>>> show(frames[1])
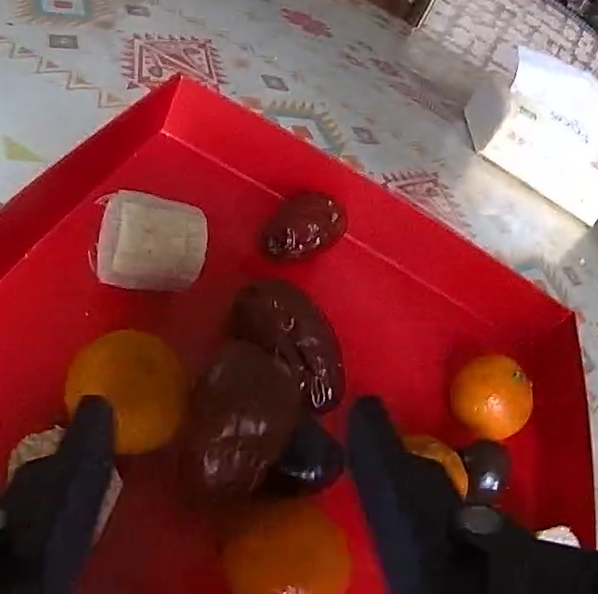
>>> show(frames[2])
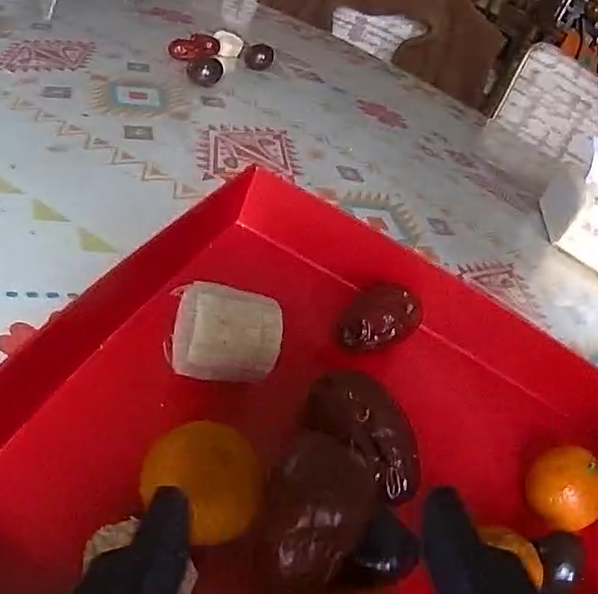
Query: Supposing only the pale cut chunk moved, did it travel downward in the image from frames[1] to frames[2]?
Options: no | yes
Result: yes
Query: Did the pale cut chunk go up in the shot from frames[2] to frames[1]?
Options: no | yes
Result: yes
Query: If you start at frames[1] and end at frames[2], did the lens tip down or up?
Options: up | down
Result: up
